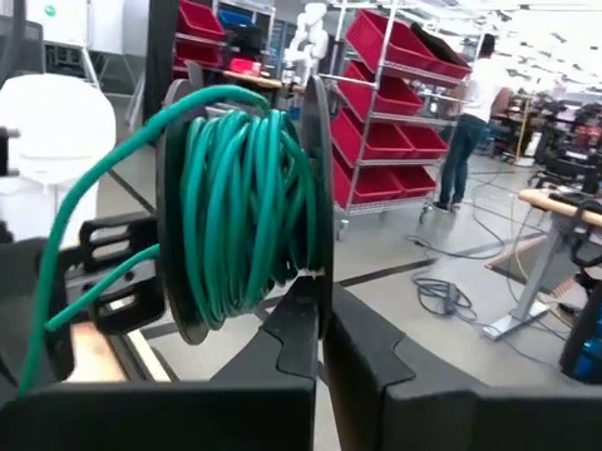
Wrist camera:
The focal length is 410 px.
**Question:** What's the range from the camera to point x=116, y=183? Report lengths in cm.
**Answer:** Approximately 328.0 centimetres.

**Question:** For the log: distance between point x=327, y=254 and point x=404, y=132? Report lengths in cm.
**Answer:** Approximately 335.5 centimetres.

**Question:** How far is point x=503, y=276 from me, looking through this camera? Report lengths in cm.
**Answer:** Approximately 295.2 centimetres.

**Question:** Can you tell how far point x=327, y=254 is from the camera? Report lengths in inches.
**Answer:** Approximately 3.8 inches.

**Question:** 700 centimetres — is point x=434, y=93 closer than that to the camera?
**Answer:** Yes.

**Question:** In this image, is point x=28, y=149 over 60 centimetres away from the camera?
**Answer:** Yes.

